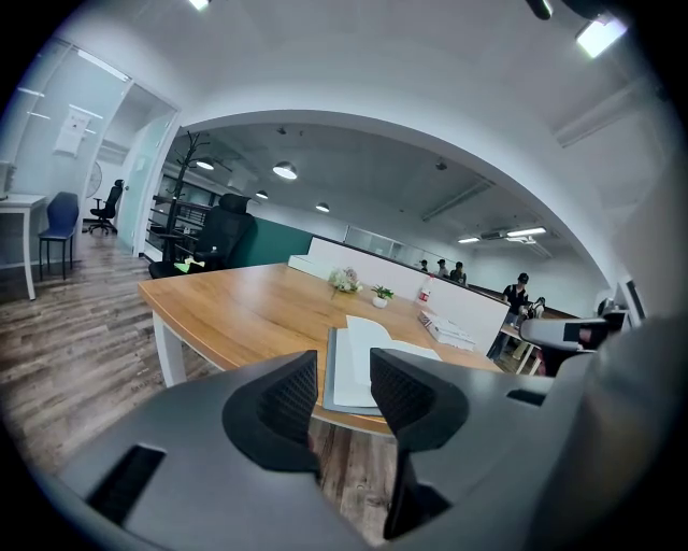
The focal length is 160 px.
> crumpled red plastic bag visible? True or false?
false
